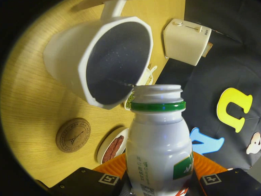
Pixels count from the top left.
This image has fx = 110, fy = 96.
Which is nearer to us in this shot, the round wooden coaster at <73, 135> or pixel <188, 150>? pixel <188, 150>
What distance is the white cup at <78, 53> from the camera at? ~5.5 centimeters
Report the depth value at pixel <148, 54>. ~11.1 centimeters
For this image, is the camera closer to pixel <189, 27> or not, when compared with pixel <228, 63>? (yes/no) yes
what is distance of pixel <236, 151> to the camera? ~43.8 centimeters
